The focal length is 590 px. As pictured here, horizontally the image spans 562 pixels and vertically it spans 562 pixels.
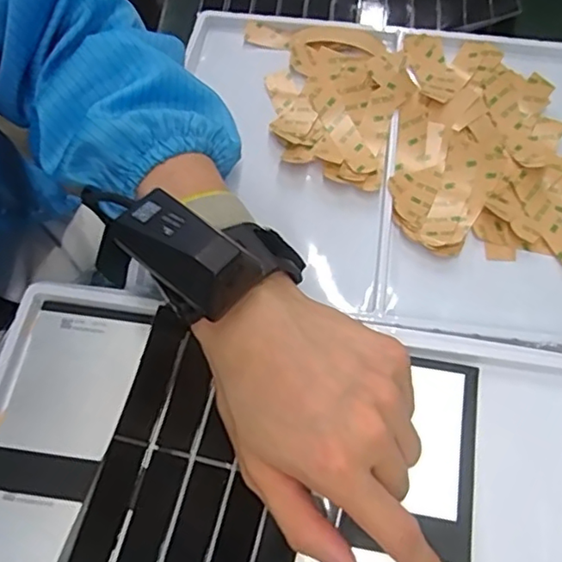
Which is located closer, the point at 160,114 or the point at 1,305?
the point at 160,114

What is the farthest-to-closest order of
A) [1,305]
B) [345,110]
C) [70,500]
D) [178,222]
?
[1,305], [345,110], [70,500], [178,222]

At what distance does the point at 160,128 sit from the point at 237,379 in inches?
5.64

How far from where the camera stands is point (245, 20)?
1.463ft

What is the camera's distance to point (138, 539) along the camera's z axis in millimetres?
308

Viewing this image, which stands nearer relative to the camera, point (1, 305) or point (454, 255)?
point (454, 255)

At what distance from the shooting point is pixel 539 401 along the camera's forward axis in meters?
0.322

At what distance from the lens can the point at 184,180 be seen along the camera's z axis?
1.059 feet

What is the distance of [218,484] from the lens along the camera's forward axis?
1.022ft

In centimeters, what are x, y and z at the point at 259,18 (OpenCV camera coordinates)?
(-1.7, -20.6, 44.6)

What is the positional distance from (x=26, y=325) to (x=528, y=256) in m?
0.307

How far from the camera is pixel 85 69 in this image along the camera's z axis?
32.8cm

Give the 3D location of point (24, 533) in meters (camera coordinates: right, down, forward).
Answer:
(-0.124, 0.121, 0.311)

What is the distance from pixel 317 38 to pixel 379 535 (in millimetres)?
339

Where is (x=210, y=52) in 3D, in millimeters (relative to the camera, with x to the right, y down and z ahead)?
(-57, -185, 464)

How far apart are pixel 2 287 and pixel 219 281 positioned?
0.287 m

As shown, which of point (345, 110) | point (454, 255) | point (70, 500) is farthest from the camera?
point (345, 110)

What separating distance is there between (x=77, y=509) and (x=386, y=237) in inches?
9.17

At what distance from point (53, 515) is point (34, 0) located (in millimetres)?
268

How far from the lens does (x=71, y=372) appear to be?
1.417 ft

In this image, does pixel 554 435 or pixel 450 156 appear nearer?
pixel 554 435

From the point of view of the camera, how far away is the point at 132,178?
32.6 centimetres

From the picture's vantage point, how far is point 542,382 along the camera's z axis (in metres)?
0.322
